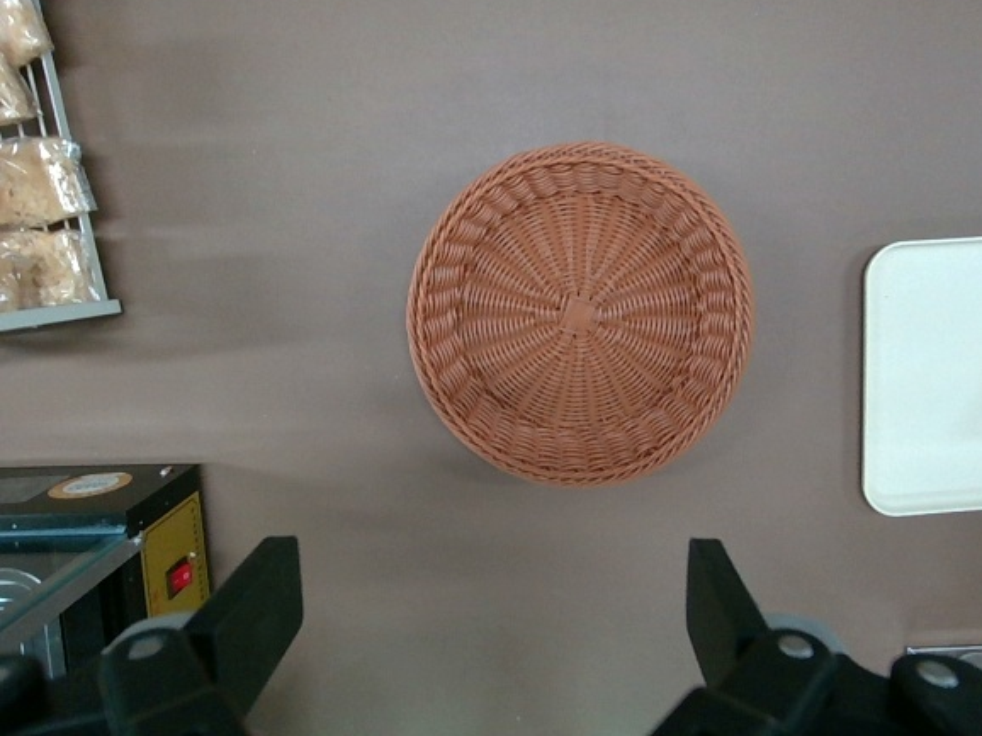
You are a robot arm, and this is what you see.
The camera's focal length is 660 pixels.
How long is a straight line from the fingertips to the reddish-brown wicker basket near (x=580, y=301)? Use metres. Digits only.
0.447

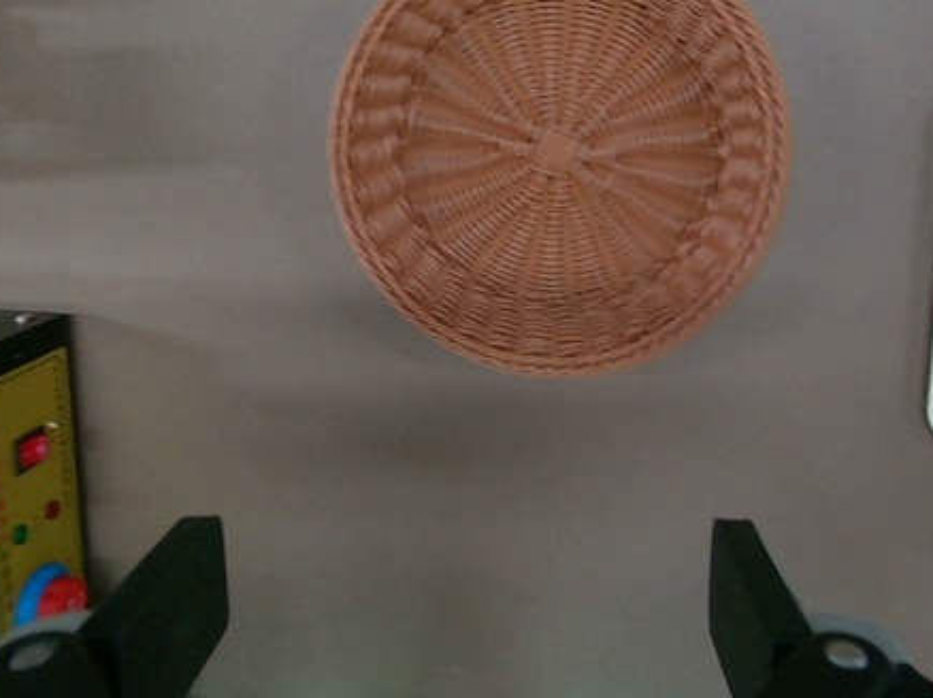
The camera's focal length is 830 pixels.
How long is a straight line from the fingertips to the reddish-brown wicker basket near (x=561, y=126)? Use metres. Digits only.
0.428

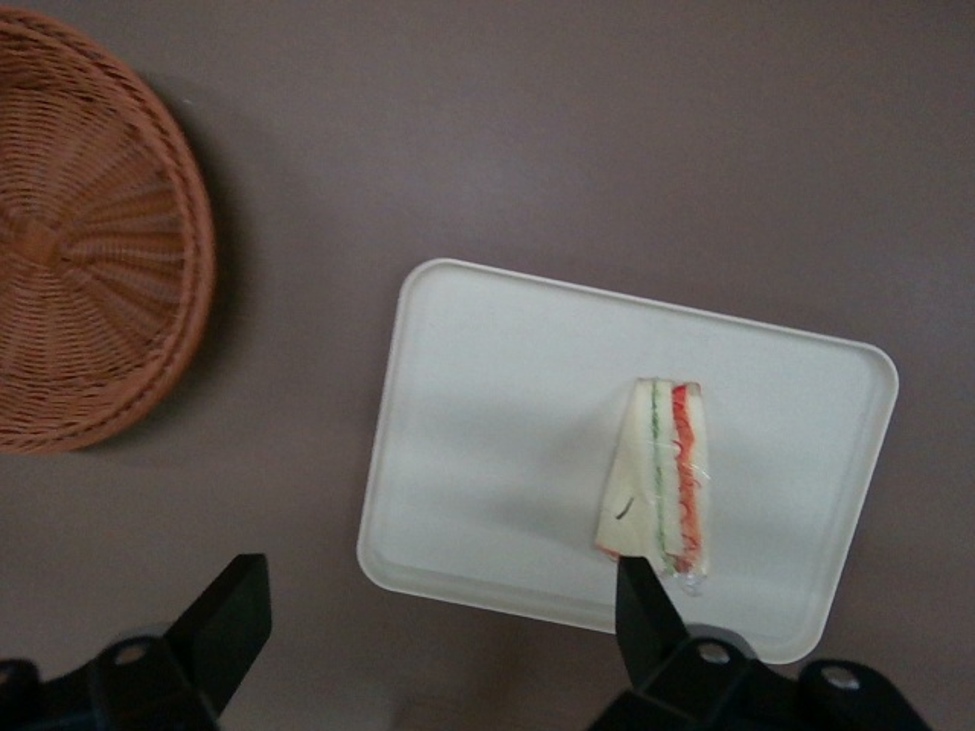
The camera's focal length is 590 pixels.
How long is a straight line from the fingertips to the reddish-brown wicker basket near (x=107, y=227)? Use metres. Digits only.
0.406

